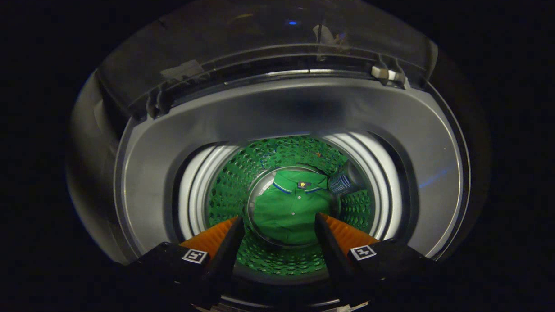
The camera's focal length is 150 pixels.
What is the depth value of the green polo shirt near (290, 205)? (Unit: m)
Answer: 0.280 m or so.
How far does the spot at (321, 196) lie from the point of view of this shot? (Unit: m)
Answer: 0.279 m from the camera.
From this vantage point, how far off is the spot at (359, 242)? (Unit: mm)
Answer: 75 mm or so.
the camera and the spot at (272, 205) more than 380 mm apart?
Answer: No
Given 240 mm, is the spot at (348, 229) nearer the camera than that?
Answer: Yes
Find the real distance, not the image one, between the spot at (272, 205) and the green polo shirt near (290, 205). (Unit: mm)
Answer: Approximately 37 mm.
